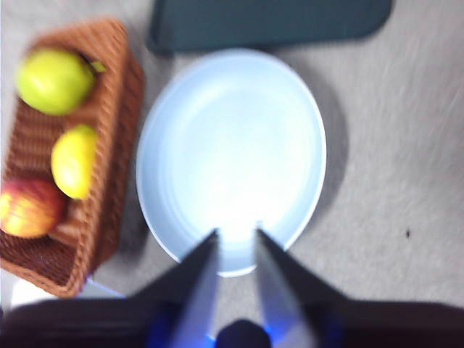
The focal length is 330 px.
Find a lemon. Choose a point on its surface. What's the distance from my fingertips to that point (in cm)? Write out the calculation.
Where the fingertips would meet: pixel (240, 251), depth ≈ 12.3 cm
Lemon: pixel (72, 161), depth ≈ 34.5 cm
Forward = object depth - fingertip depth = 34.5 - 12.3 = 22.2 cm
Right of the fingertips ≈ -17.5 cm
Down from the fingertips ≈ -4.2 cm
Straight-line distance = √(forward² + right² + down²) = √(22.2² + (-17.5)² + (-4.2)²) = 28.6 cm
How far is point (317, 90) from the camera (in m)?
0.278
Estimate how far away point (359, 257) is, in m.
0.245
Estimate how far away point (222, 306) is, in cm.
30.4
